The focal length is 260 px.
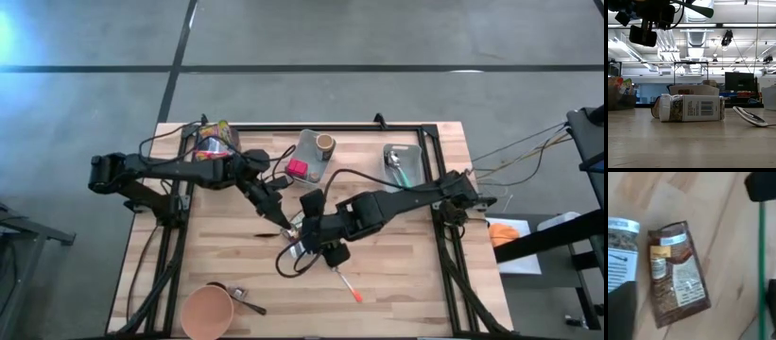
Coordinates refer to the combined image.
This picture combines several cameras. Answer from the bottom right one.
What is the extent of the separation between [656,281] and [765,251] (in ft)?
0.596

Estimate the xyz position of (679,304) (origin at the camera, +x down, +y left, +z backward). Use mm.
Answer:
(62, 17, -339)

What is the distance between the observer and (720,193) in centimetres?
37.3

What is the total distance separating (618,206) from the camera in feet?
1.022

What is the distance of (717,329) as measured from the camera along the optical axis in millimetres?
367

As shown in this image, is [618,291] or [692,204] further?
[692,204]

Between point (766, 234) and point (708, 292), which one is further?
point (766, 234)

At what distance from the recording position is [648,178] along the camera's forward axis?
0.328m

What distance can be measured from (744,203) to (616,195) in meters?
0.186

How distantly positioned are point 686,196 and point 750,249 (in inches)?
4.92

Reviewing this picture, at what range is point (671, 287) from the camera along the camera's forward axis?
1.091ft

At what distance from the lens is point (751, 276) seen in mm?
394

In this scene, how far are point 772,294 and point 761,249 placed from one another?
0.300m

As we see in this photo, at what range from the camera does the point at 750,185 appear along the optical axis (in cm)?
11.1

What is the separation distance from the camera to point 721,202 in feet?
1.226

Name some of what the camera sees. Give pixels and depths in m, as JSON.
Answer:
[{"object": "food packet", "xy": [678, 284], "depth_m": 0.337}, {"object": "spice jar", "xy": [613, 259], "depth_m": 0.267}]

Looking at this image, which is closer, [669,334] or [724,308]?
[669,334]

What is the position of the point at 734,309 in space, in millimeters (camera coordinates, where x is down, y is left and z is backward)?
(76, -59, -380)
